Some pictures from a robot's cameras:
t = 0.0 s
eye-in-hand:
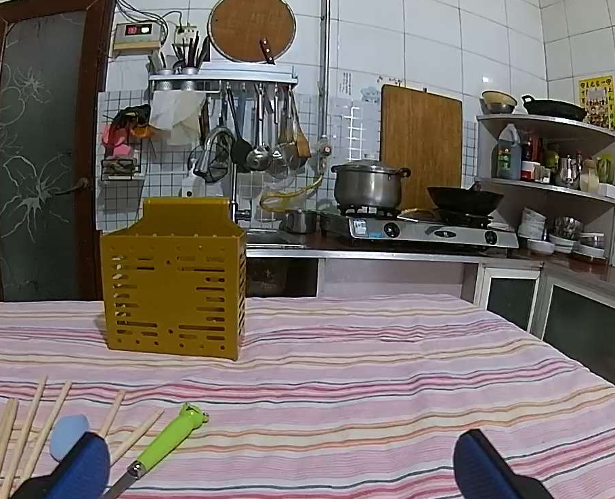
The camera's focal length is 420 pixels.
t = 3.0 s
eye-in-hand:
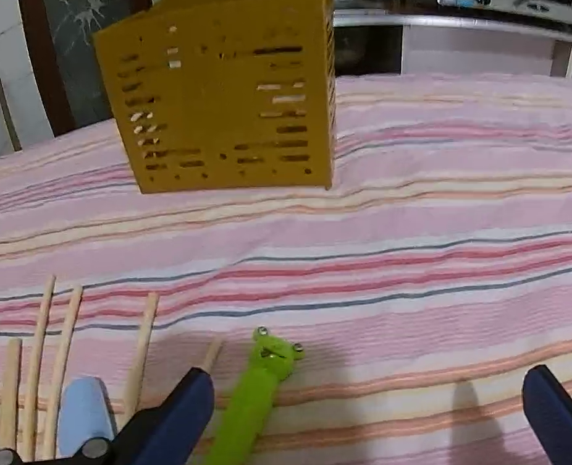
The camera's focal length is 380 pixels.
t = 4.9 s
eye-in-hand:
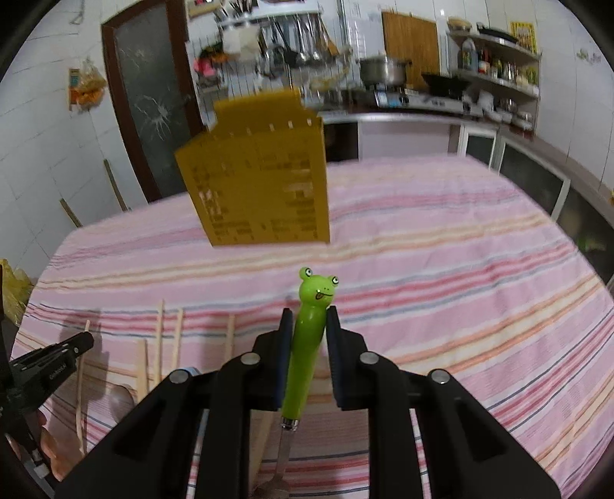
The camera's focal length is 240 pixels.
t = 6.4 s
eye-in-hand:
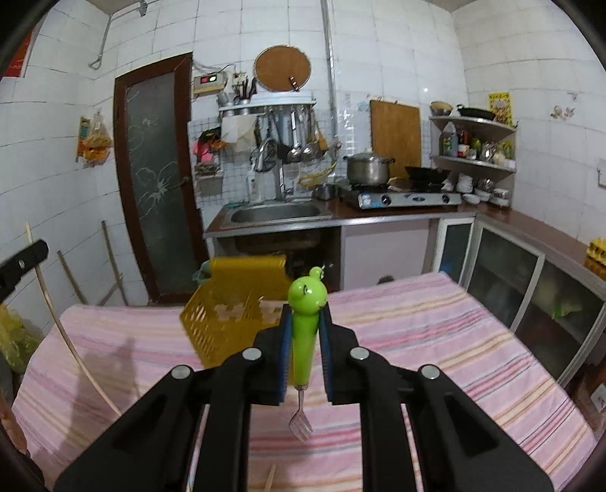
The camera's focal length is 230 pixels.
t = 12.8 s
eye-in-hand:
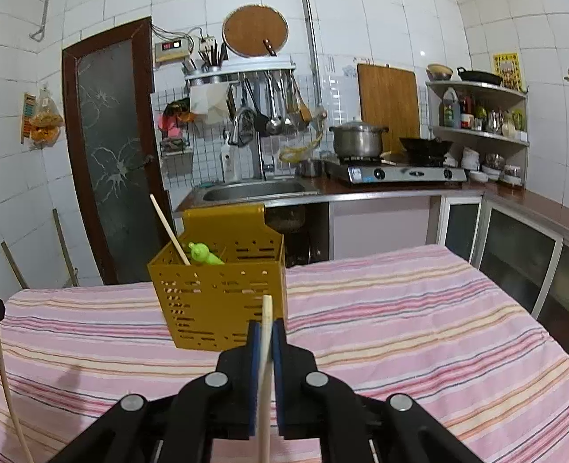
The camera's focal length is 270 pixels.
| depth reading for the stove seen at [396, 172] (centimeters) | 116 |
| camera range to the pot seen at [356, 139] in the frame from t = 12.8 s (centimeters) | 119 |
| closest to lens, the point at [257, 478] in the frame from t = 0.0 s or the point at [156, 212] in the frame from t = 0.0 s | point at [257, 478] in the frame from t = 0.0 s |
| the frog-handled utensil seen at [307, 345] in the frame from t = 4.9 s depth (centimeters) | 11 |
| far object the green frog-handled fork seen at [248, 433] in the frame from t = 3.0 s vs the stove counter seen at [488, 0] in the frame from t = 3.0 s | stove counter |
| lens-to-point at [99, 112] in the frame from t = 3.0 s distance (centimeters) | 156 |
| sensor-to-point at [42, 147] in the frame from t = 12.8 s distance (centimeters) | 123 |
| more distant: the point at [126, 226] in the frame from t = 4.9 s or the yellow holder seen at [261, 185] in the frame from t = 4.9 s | point at [126, 226] in the frame from t = 4.9 s |
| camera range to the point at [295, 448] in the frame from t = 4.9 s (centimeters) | 12 |
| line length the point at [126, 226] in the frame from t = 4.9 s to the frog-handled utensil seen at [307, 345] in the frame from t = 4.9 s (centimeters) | 45 |
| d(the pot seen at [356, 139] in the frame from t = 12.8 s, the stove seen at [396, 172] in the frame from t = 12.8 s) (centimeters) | 24 |
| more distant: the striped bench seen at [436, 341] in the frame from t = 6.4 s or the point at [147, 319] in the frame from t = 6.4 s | point at [147, 319] in the frame from t = 6.4 s |
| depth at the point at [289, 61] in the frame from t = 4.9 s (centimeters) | 97 |
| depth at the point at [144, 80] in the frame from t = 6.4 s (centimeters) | 102 |
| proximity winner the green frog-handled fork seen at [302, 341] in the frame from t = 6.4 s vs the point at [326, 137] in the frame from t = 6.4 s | green frog-handled fork seen at [302, 341] in the frame from t = 6.4 s |
